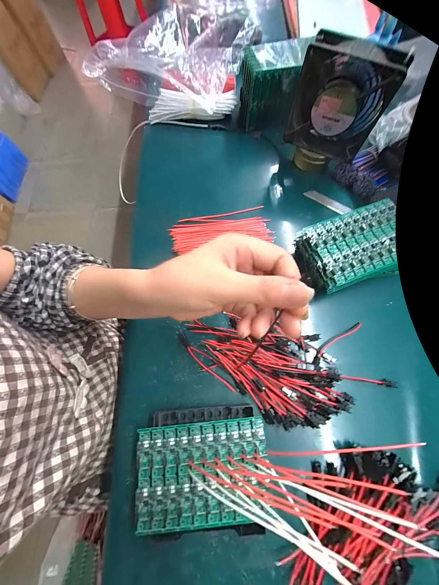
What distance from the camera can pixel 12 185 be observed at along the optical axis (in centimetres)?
123.9

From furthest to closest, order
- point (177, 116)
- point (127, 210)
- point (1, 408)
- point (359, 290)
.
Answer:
1. point (127, 210)
2. point (177, 116)
3. point (359, 290)
4. point (1, 408)

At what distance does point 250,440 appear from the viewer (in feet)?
0.784

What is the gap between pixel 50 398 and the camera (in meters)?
0.209

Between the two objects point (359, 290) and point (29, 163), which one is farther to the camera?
point (29, 163)

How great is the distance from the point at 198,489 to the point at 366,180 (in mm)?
472

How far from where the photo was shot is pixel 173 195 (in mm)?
611

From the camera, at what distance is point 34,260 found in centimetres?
23.5

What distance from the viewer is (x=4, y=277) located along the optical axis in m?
0.219

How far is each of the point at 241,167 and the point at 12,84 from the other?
196.7 centimetres

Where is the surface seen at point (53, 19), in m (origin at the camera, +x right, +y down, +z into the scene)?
(-1.203, -1.979, 1.572)

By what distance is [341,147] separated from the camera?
34.7cm

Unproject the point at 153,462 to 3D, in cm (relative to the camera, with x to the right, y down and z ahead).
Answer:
(-7.1, 18.3, 23.4)

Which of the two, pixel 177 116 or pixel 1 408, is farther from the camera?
pixel 177 116

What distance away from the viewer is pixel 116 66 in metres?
0.388

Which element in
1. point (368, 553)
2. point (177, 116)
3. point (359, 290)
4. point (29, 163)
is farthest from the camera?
point (29, 163)

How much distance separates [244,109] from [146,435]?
52.8 cm

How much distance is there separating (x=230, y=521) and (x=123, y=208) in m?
1.293

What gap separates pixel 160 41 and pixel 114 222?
955 mm

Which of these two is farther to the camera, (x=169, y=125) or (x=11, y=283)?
(x=169, y=125)

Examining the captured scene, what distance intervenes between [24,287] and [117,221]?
44.69 inches

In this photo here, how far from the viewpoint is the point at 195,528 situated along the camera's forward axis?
21.7 cm

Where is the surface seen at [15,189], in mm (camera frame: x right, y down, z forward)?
(-1181, -598, 1258)
